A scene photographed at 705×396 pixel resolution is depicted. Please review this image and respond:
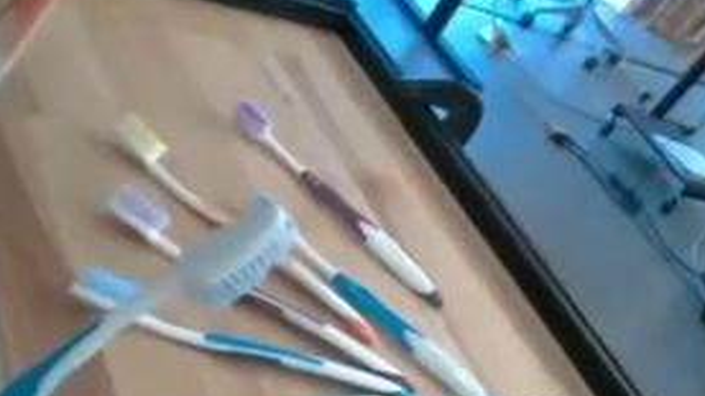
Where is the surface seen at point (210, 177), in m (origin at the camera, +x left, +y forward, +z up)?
(0.083, 0.481, 0.011)

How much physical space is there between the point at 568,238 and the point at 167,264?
2581mm

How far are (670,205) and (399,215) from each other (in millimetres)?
3255

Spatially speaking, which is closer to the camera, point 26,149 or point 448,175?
point 26,149

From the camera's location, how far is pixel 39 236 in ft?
1.229

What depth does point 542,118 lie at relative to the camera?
3511 millimetres

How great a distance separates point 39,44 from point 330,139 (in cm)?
20.4

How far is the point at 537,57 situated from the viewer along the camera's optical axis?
401.2 cm

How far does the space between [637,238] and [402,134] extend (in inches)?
106.85

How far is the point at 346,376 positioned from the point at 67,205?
16.1 centimetres

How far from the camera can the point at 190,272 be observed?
0.209 m

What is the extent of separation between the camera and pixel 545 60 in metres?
4.048

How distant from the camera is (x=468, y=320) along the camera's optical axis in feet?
1.670

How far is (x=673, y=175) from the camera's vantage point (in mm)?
3715

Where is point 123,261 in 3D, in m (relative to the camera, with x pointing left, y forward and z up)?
(0.110, 0.390, -0.031)

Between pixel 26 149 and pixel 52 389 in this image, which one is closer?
pixel 52 389

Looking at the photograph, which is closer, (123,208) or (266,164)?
(123,208)

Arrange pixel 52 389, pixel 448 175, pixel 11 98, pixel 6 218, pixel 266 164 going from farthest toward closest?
pixel 448 175 > pixel 266 164 > pixel 11 98 > pixel 6 218 > pixel 52 389

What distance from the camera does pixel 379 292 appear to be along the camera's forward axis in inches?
18.97

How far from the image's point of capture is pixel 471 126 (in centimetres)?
70.7

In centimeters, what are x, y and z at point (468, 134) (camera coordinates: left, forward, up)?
(-9.5, 70.6, 5.1)

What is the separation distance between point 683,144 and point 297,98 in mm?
3608

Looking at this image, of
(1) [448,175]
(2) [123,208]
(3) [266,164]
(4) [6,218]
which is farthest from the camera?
(1) [448,175]
